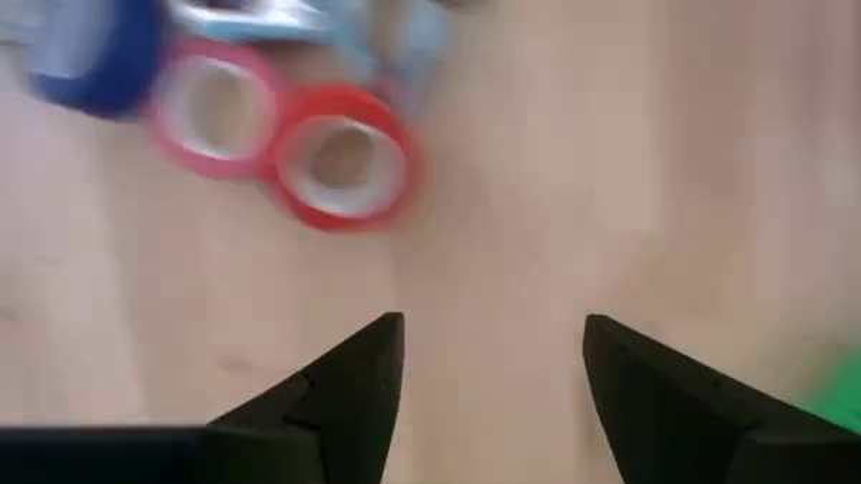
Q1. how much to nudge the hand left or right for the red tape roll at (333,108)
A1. 6.1 centimetres to the left

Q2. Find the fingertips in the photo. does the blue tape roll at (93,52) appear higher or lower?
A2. higher

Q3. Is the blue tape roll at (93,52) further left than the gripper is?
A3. yes

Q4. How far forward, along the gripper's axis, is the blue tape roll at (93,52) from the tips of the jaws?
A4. approximately 10.2 centimetres

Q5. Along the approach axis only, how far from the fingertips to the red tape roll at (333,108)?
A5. approximately 10.4 centimetres

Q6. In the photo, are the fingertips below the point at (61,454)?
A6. no

